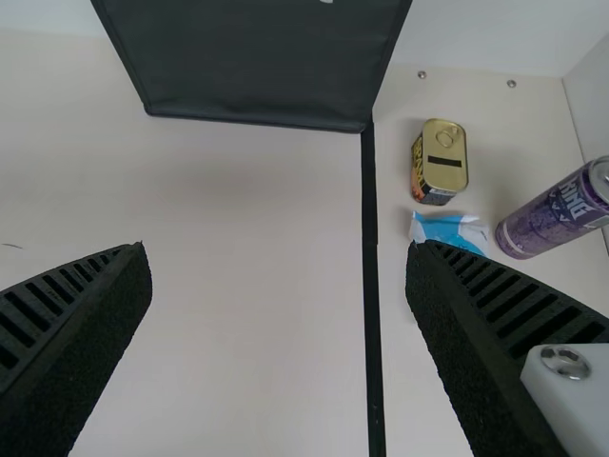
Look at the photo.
1. A vertical line starts at the photo's centre and slides sideways. To cross the wet wipes pack before reaching a side edge, which way should it slide, left or right?
right
2. If I push the wet wipes pack from its left side, will it move toward the centre or away from the centre of the photo?
away from the centre
